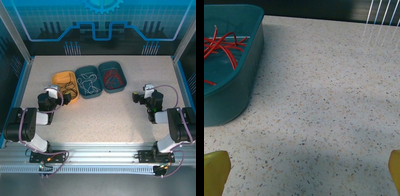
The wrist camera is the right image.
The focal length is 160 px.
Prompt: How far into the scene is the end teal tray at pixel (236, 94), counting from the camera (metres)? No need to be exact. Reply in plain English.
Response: From the lens, the end teal tray at pixel (236, 94) is about 0.18 metres away.

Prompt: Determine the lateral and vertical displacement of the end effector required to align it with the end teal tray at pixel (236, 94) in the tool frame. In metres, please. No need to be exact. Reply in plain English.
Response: Before approaching the end teal tray at pixel (236, 94), the arm must first move 0.08 metres to the left and 0.00 metres up.

